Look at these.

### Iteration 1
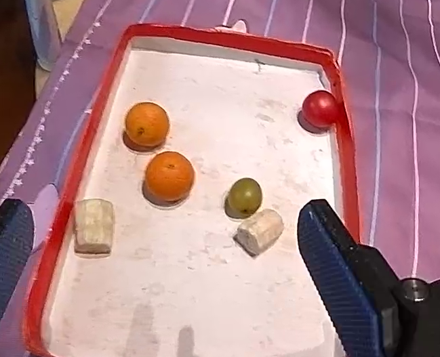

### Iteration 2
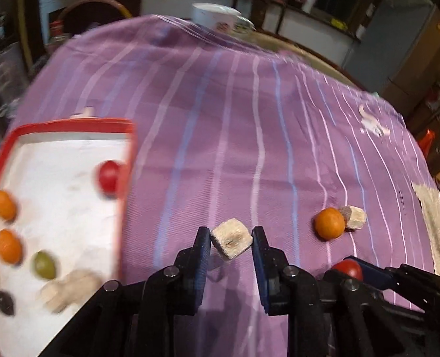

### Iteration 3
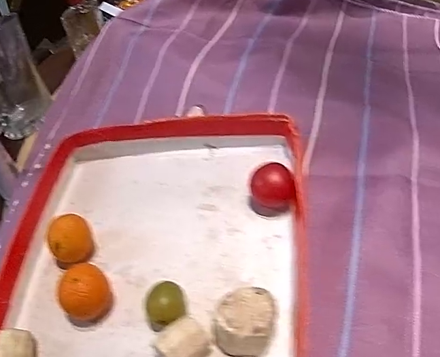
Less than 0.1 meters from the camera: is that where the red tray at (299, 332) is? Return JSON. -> {"estimate": false}
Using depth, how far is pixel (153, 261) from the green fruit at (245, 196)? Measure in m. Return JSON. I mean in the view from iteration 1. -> {"estimate_m": 0.078}
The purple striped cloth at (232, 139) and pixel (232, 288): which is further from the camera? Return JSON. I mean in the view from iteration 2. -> {"estimate": "purple striped cloth at (232, 139)"}
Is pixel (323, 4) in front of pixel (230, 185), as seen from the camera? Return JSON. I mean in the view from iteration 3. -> {"estimate": false}
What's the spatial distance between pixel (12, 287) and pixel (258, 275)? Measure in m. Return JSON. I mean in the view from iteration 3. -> {"estimate_m": 0.175}
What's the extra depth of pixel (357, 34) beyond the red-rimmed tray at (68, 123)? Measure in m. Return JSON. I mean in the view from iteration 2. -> {"estimate_m": 0.929}
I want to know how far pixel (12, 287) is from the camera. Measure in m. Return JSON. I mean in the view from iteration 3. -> {"estimate_m": 0.265}
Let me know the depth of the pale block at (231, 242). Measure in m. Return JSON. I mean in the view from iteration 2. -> {"estimate_m": 0.107}
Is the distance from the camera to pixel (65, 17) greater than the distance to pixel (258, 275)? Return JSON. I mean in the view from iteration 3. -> {"estimate": true}
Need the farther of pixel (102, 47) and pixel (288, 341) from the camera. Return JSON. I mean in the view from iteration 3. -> {"estimate": "pixel (102, 47)"}
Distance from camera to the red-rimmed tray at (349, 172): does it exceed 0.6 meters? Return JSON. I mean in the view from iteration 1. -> {"estimate": false}
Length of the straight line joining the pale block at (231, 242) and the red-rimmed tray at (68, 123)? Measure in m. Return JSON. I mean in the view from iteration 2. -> {"estimate_m": 0.224}
